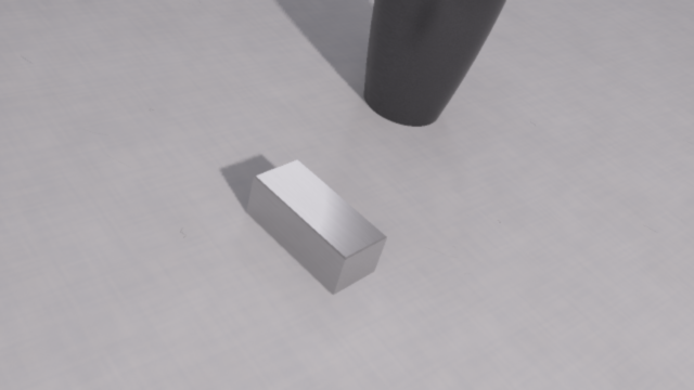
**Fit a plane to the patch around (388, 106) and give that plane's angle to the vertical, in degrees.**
11°.

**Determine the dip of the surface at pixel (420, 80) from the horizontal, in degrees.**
82°.

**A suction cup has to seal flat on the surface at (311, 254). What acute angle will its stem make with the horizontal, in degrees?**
0°.

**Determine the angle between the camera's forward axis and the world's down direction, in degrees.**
52°.

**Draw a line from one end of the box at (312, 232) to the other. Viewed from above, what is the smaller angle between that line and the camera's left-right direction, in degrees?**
45°.

